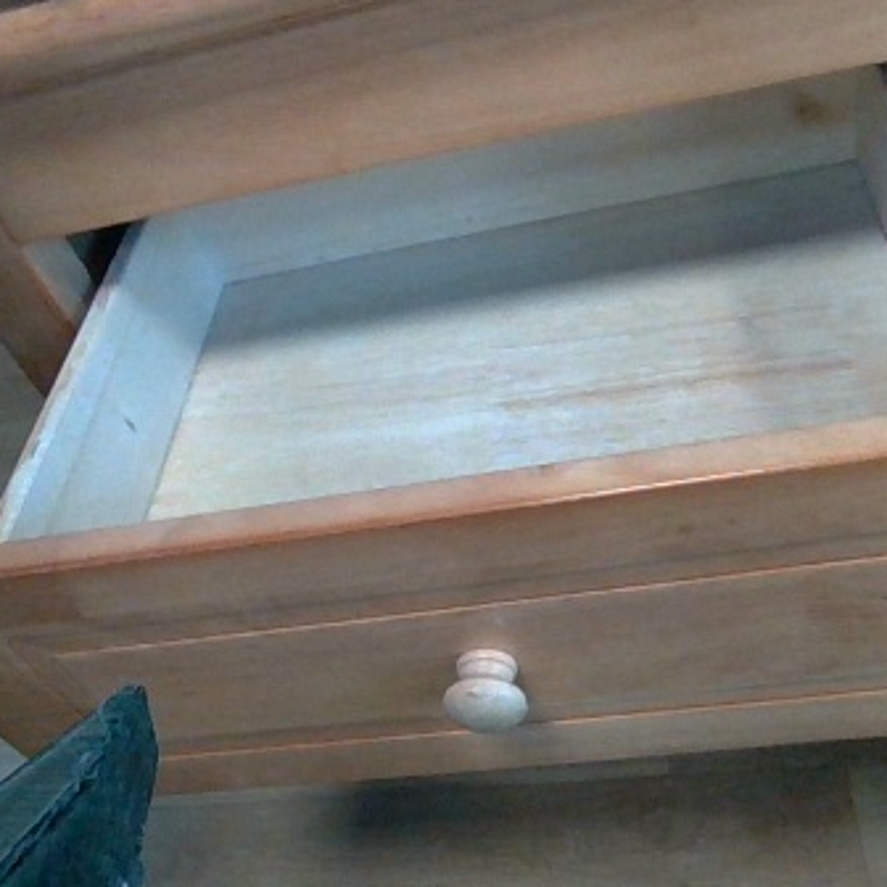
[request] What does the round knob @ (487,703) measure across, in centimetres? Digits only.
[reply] 2.2
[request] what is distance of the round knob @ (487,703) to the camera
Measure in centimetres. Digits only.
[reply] 30.6
